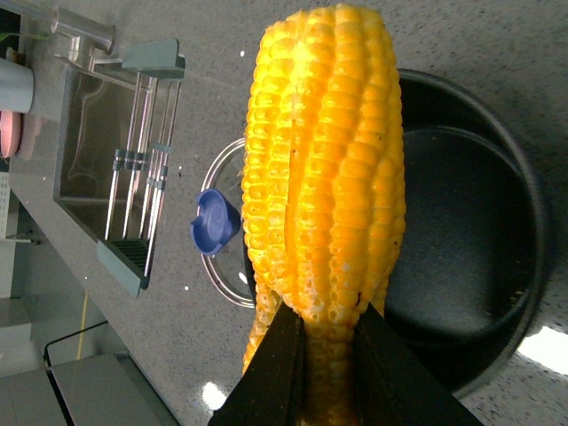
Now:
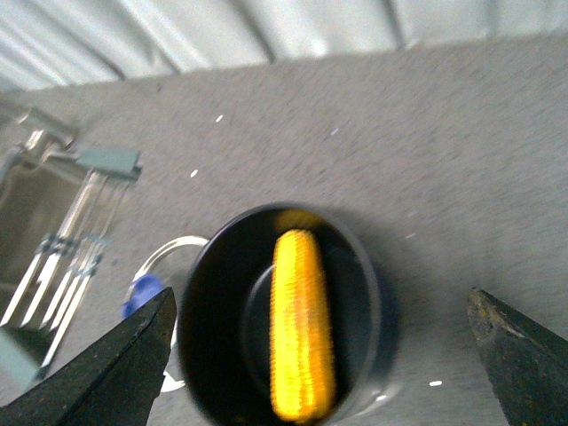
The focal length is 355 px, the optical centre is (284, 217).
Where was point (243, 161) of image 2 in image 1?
hidden
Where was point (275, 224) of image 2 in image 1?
hidden
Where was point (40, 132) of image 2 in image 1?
[78, 38]
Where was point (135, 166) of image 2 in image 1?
[178, 58]
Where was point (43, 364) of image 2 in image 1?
[145, 274]
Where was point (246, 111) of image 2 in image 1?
out of view
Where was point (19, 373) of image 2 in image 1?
[129, 281]
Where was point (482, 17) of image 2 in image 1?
out of view
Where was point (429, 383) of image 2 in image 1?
out of view
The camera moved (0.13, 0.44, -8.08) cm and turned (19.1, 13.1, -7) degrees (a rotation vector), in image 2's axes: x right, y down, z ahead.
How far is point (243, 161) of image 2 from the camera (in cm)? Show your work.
Match in image 1: hidden, so can't triangulate
Depth by eye: about 43.7 cm
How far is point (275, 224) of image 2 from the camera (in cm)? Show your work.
Match in image 1: hidden, so can't triangulate
Depth by eye: about 31.5 cm
